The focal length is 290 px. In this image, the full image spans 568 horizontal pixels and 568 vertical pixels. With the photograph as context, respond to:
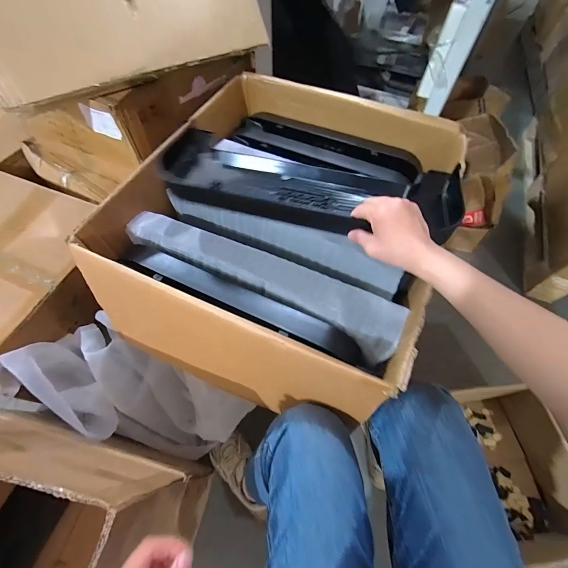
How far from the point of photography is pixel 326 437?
39.0cm

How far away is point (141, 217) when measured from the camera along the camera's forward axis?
0.561m

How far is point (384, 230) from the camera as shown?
0.360 metres

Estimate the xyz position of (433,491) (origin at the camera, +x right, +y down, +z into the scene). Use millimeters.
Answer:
(180, 249, 351)

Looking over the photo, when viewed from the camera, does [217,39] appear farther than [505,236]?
No

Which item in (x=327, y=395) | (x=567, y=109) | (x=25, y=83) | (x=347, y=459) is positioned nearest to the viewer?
(x=347, y=459)

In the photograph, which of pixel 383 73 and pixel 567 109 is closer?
pixel 567 109

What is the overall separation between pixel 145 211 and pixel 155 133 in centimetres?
33.8

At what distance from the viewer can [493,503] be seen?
352 mm

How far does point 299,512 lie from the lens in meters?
0.349

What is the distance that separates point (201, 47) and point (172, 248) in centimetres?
41.9

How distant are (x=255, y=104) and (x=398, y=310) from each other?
24.49 inches

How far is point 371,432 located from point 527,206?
51.70 inches

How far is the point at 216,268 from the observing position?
52.2cm

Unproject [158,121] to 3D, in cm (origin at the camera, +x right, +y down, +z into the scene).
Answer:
(-33.0, -43.0, 76.9)

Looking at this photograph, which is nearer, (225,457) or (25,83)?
(25,83)

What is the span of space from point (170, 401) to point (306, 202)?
0.590m

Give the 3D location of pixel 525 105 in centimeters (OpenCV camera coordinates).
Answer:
(152.2, -112.5, 184.2)

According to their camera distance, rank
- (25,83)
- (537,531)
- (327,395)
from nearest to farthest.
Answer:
(327,395) → (25,83) → (537,531)

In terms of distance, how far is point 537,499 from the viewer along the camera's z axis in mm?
720

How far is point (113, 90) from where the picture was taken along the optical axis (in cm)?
66.4

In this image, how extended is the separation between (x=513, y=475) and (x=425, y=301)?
0.702 m

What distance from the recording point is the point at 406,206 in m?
0.363
